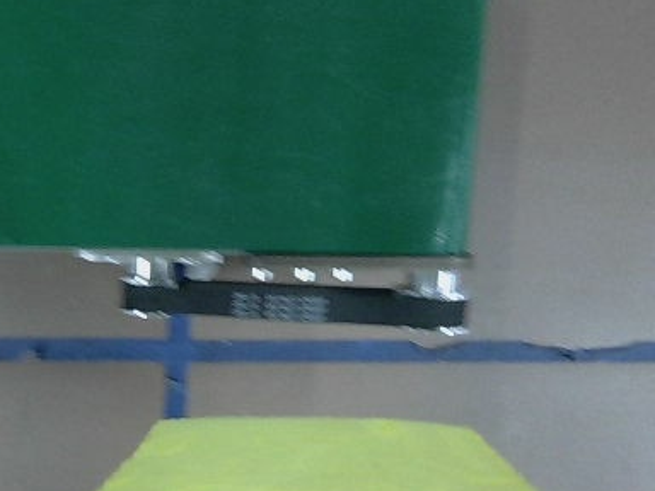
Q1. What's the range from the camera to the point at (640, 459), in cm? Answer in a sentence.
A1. Relative to the camera, the point at (640, 459) sits at a depth of 39 centimetres.

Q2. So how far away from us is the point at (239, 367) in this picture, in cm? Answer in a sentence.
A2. The distance between the lens and the point at (239, 367) is 34 centimetres.

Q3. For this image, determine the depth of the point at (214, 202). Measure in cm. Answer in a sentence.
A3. From where the picture was taken, the point at (214, 202) is about 25 centimetres away.

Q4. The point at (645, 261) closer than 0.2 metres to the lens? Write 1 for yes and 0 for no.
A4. 0

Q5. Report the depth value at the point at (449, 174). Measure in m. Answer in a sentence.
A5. The point at (449, 174) lies at roughly 0.27 metres from the camera.

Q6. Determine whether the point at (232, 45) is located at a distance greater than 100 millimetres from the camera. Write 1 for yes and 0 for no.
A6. 1

